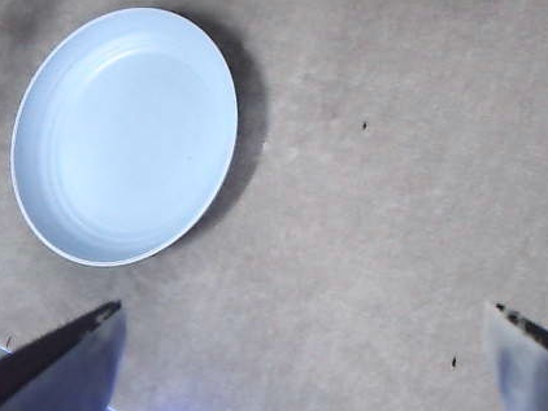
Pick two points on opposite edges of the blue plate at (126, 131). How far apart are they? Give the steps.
Real size ≈ 20.0 cm
Opposite edges: (64, 256), (183, 18)
Size in the image = √((183 − 64)² + (256 − 18)²) = 266 px
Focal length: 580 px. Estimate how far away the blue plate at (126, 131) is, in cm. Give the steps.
Depth = focal length × real size ÷ size in the image = 580 × 20.0 ÷ 266 = 43.6 cm
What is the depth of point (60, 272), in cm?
46.9
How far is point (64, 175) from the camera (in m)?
0.477
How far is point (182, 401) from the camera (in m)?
0.415
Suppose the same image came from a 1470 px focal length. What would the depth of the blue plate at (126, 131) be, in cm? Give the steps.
Depth = focal length × real size ÷ size in the image = 1470 × 20.0 ÷ 266 = 110.5 cm
